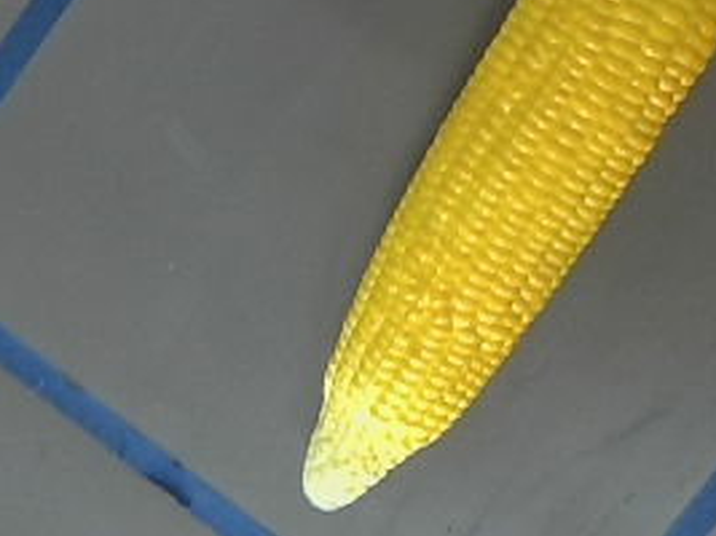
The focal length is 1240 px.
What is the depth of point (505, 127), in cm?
31.7
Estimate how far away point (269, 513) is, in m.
0.37
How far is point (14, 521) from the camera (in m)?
0.38
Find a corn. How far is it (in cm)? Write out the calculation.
Pixel: (615, 22)
Edges: (421, 163), (571, 261)
Apparent size = √((571 − 421)² + (261 − 163)²) = 179 px
True size ≈ 4.8 cm
Depth = focal length × true size / apparent size = 1240 × 4.8 / 179 = 33.3 cm
